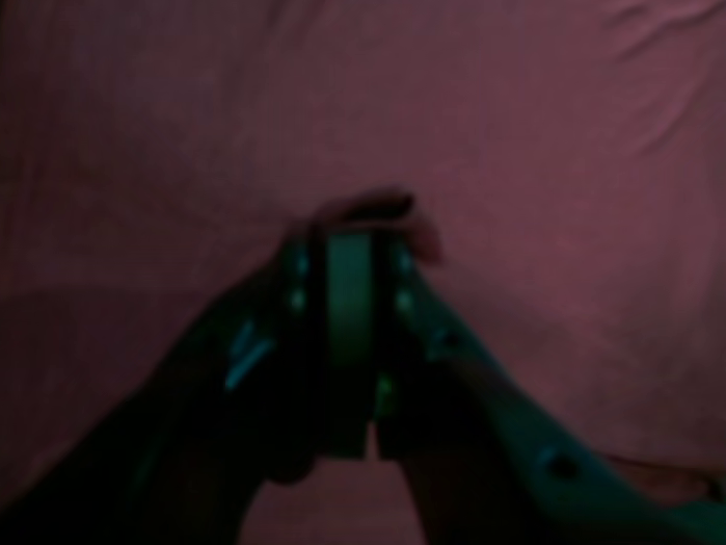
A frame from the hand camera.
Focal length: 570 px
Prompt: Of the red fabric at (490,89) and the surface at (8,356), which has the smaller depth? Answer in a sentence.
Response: Depth-wise, of the red fabric at (490,89) and the surface at (8,356), the nearer is the surface at (8,356).

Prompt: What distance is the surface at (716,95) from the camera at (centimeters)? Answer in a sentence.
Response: Relative to the camera, the surface at (716,95) sits at a depth of 45.0 centimeters.

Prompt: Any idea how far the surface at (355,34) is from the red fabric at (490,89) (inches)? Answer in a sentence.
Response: The real-world distance between the surface at (355,34) and the red fabric at (490,89) is approximately 3.4 inches.

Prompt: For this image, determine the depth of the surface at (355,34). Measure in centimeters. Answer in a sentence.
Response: Seen from the camera, the surface at (355,34) lies at a depth of 25.9 centimeters.

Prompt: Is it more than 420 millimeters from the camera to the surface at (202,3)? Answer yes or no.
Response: no

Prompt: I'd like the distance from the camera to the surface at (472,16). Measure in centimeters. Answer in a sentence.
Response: From the viewpoint of this photo, the surface at (472,16) is 30.0 centimeters away.

